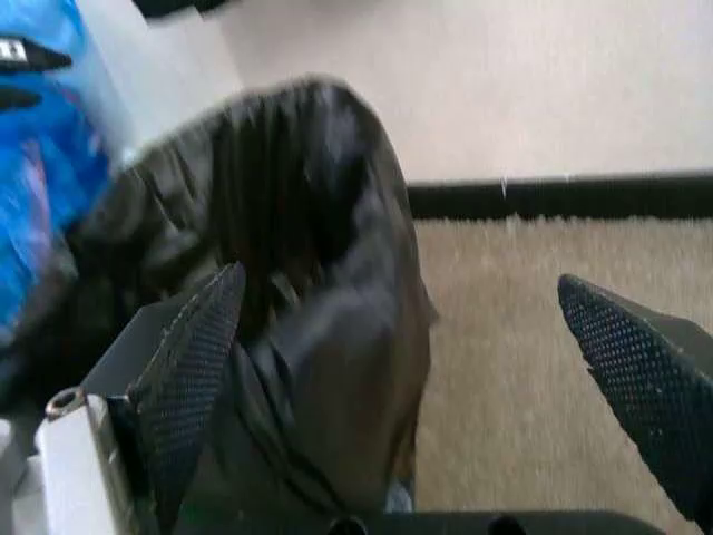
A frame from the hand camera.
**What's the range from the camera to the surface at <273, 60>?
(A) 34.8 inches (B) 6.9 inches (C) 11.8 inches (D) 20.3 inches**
(D) 20.3 inches

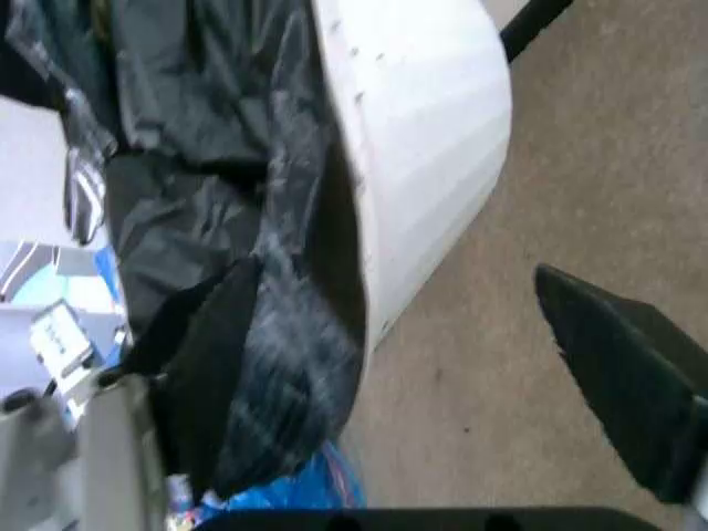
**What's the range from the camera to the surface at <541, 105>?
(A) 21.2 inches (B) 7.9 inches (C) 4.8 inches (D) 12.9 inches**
(A) 21.2 inches

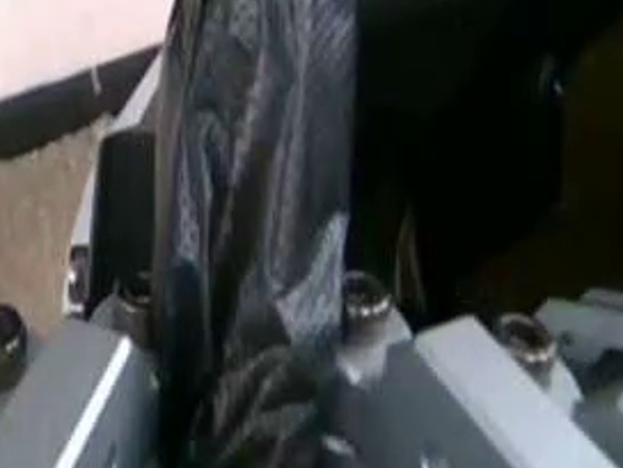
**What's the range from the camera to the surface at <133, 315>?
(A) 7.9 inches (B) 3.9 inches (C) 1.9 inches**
(B) 3.9 inches

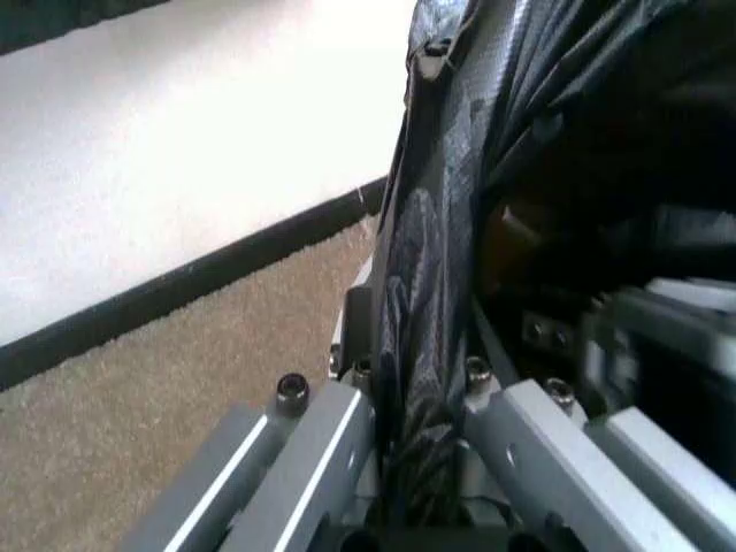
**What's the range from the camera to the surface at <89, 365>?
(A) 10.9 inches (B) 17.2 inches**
(B) 17.2 inches

